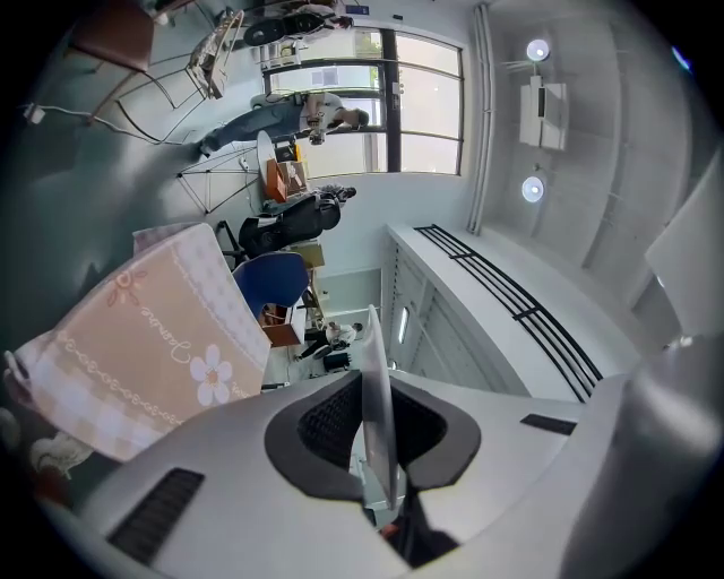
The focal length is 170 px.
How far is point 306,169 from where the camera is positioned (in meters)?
2.69

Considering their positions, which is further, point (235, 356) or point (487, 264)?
point (487, 264)

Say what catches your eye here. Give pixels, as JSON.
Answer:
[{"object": "table", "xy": [148, 338]}]

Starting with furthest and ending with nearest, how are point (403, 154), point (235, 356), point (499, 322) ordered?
point (403, 154)
point (499, 322)
point (235, 356)

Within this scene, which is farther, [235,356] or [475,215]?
[475,215]

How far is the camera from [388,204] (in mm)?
3483

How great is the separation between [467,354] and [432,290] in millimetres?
1113

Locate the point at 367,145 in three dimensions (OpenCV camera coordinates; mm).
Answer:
(76, -2924, 2900)

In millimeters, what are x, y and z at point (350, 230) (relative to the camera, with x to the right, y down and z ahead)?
(-296, -1283, 3685)

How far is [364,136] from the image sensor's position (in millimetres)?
2774

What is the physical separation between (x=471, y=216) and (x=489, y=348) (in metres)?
3.72

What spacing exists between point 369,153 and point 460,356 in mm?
4091

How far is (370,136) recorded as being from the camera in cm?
278.7

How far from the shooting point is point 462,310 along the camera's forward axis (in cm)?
171.7

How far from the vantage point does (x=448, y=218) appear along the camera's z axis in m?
3.88

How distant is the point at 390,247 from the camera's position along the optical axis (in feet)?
13.47

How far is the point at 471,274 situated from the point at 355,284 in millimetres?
2939

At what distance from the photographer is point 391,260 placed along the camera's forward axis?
171.45 inches
